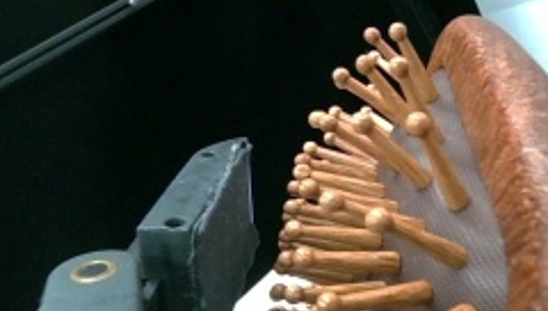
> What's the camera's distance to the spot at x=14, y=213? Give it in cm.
~121.9 cm
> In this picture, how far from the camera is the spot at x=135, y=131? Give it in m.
~1.314 m
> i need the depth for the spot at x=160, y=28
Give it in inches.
~52.1 in
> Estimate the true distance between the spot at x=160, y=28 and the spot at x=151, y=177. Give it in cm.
~38.6 cm
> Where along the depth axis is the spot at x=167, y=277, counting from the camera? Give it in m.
~0.078 m
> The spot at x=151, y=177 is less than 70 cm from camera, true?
no
